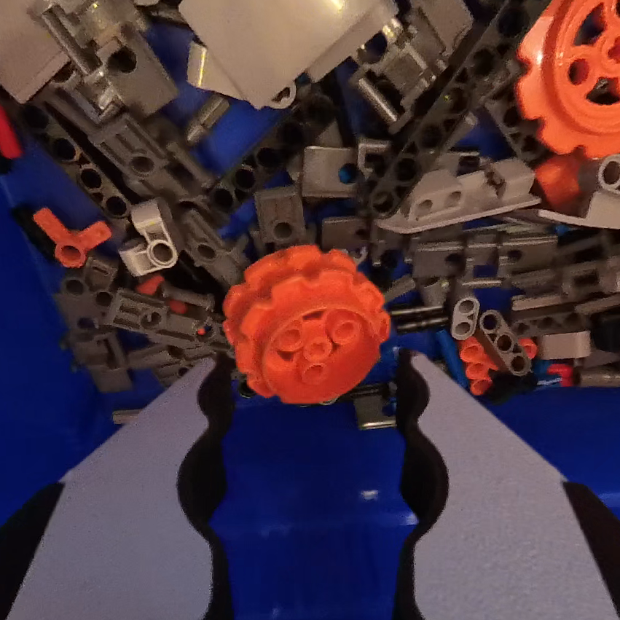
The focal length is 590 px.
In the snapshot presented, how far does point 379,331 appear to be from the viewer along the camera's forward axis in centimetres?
14.8

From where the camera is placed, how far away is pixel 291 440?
0.191 metres

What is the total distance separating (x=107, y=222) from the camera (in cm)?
16.1

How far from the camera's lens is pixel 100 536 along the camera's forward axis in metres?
0.078

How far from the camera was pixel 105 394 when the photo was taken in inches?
7.66

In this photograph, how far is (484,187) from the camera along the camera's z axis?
0.150m

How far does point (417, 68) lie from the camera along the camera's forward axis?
0.135 metres

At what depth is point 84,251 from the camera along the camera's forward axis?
158 millimetres

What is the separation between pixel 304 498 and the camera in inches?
6.86
